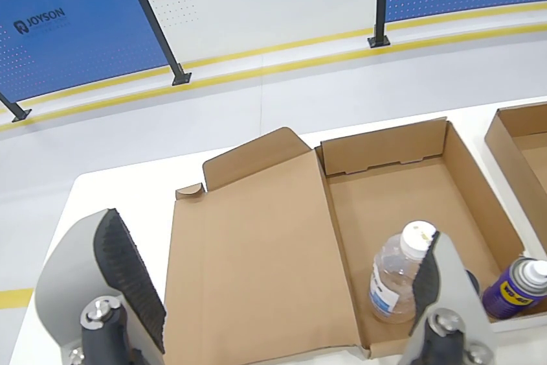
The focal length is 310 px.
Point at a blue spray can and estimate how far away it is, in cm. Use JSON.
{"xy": [515, 288], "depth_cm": 31.7}
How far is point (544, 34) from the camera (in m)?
1.962
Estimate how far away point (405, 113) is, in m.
1.764
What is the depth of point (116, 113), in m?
2.223
